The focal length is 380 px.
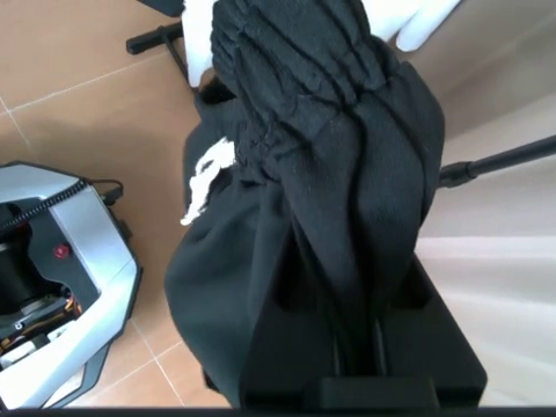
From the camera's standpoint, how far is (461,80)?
714mm

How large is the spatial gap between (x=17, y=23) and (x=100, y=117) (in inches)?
12.80

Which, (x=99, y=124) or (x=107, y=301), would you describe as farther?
(x=99, y=124)

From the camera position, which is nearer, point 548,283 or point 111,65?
point 548,283

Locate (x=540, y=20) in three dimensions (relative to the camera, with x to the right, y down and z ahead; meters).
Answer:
(0.394, -0.284, 0.523)

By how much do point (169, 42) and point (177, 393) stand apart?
3.520 feet

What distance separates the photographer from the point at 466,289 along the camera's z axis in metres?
0.969

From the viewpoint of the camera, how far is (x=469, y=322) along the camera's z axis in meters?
1.047

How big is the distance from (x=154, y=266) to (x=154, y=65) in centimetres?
62.5

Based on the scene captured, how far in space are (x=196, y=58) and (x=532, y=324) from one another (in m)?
0.958

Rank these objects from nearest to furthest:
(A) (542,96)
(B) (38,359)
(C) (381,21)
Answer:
(A) (542,96), (C) (381,21), (B) (38,359)

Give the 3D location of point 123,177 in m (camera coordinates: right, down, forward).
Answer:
(-0.448, -0.089, 1.123)

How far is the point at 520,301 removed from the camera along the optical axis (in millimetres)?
796

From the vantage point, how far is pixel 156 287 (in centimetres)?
110.8

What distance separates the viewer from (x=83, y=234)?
84.8 centimetres

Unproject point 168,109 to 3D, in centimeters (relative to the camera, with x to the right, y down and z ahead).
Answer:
(-33.9, -30.9, 119.0)

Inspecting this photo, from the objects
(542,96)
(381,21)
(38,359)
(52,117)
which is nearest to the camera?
(542,96)

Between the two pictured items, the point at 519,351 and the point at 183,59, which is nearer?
the point at 519,351

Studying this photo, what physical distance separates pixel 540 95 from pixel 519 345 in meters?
0.677

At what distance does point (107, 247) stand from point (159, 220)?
0.907 feet

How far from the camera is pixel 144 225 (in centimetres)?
112.0

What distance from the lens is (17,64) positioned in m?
1.074

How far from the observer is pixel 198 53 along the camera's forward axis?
2.601 feet
